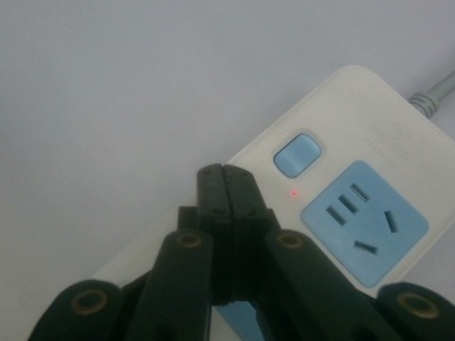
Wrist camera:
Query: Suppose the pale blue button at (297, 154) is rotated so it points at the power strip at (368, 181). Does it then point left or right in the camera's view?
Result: right
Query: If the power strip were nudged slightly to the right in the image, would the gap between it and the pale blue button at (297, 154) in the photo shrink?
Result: no
